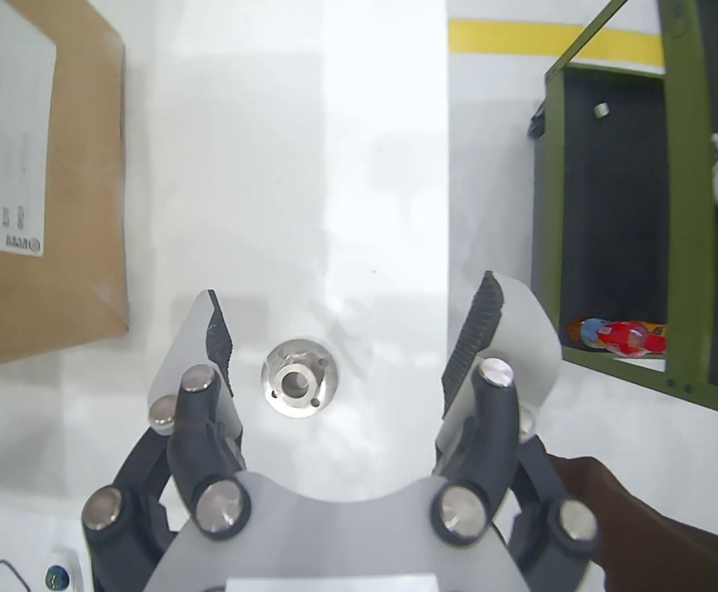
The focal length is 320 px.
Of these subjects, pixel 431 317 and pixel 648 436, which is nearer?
pixel 431 317

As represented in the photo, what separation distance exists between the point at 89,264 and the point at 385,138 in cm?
22.6

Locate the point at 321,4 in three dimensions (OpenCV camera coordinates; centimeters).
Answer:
(-2.9, -22.4, 23.0)

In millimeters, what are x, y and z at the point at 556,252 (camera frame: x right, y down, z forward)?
(430, -96, 700)

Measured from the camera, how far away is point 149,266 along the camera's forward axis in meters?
0.237

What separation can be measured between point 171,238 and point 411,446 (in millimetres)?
240

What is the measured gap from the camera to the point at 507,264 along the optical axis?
2.794 ft

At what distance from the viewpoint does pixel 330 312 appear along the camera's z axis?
0.779 ft

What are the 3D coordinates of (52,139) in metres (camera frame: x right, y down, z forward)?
(-0.183, -0.093, 0.171)

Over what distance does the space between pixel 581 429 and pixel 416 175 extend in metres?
0.973

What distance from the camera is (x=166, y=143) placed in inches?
9.20

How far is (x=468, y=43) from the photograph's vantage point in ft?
2.715

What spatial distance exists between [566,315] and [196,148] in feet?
2.634

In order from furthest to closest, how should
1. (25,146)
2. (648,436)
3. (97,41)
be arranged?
(648,436) → (97,41) → (25,146)

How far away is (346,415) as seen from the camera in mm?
239

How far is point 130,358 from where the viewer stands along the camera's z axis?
24.0cm

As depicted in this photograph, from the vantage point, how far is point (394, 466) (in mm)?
240

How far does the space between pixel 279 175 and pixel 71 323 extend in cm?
17.0

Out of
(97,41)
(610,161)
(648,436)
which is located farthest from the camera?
(648,436)

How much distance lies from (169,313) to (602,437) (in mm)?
1107

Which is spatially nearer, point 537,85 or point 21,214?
point 21,214

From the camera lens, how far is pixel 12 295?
6.11 inches

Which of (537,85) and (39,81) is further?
(537,85)
